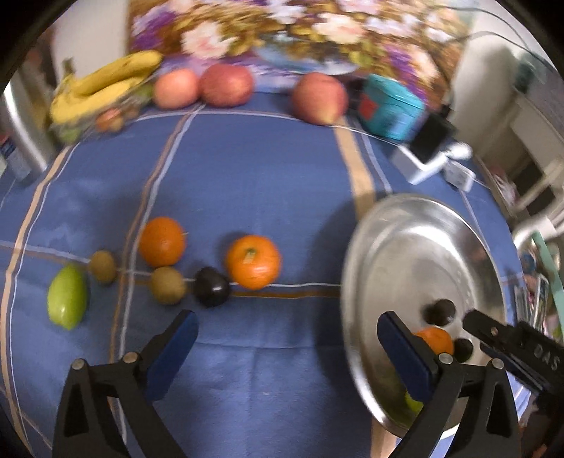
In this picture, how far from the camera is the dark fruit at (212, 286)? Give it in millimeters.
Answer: 131 millimeters
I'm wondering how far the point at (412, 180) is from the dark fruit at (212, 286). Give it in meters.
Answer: 0.266 meters
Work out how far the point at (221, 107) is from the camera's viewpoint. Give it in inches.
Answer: 9.6 inches
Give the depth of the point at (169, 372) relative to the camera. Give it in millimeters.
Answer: 68 millimeters
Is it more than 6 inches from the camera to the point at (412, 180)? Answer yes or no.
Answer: yes
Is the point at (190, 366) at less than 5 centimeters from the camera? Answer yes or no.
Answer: no
